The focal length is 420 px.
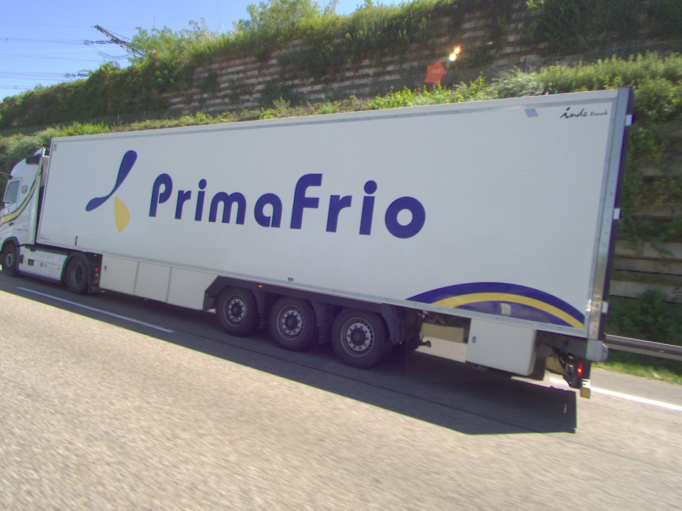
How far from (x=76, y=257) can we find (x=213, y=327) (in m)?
4.91

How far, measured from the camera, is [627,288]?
5.13 metres

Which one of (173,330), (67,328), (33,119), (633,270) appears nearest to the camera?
(633,270)

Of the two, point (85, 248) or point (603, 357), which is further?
point (85, 248)

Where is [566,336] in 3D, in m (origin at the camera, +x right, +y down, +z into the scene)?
(2.97, 1.03, 5.66)

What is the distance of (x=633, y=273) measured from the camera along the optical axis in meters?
5.10

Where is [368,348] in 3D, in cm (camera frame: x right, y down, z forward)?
(43, 141, 663)

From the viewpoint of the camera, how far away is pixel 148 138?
31.4 ft

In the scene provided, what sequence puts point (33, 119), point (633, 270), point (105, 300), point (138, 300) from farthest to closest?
point (33, 119) → point (138, 300) → point (105, 300) → point (633, 270)

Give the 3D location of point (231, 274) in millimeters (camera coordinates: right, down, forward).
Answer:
(-2107, 339, 7942)

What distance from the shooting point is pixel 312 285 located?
23.1 ft

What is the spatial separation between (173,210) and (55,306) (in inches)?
120

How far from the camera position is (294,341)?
8.22 meters

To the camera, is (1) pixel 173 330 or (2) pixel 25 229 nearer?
(1) pixel 173 330

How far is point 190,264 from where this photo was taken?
856 centimetres

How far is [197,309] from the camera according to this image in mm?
8356

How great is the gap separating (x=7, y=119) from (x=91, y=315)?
56331mm

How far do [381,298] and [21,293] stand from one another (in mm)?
8749

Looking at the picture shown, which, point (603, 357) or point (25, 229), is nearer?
point (603, 357)

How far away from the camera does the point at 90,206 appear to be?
1045 centimetres

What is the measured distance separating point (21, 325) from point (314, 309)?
15.2 ft

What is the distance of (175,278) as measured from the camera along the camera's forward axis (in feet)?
28.8

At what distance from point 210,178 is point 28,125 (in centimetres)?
5254
